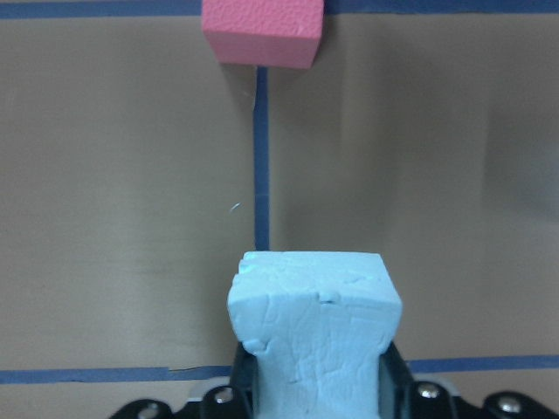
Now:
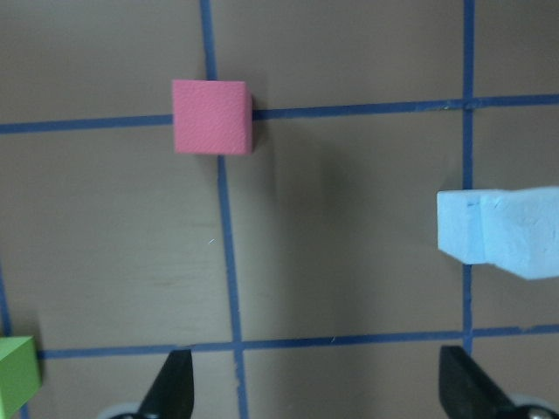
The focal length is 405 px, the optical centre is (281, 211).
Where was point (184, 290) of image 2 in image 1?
[188, 282]
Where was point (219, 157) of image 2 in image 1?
[260, 70]
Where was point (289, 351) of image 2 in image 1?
hidden
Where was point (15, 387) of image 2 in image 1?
out of view
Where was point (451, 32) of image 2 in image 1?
out of view
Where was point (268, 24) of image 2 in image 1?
out of view
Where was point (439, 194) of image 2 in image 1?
out of view
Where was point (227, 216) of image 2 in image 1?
[264, 168]
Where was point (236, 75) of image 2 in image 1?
out of view
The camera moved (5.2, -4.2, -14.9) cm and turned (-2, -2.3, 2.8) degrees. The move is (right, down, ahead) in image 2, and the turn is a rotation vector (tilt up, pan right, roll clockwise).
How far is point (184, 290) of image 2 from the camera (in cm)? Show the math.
Match in image 1: (188, 282)
Lens distortion: small
Corrected for the turn = (188, 282) rotated by (2, 2.3, -2.8) degrees = (209, 271)
Shift in x = 209 - 184 = 25 px
Pixels from centre = 209 - 281 = -72 px
Depth = (focal length · move right - pixels from centre · move ahead) / shift = (405 · 5.2 - (-72) · (-14.9)) / 25 = (2106 - 1072.8) / 25 = 1033.2 / 25 = 41.3 cm
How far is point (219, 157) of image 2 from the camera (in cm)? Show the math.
Match in image 1: (260, 70)
Lens distortion: small
Corrected for the turn = (260, 70) rotated by (2, 2.3, -2.8) degrees = (269, 55)
Shift in y = 55 - 157 = -102 px
Pixels from centre = 55 - 211 = -156 px
Depth = (focal length · move down - pixels from centre · move ahead) / shift = (405 · (-4.2) - (-156) · (-14.9)) / (-102) = (-1701 - 2324.4) / (-102) = -4025.4 / (-102) = 39.5 cm
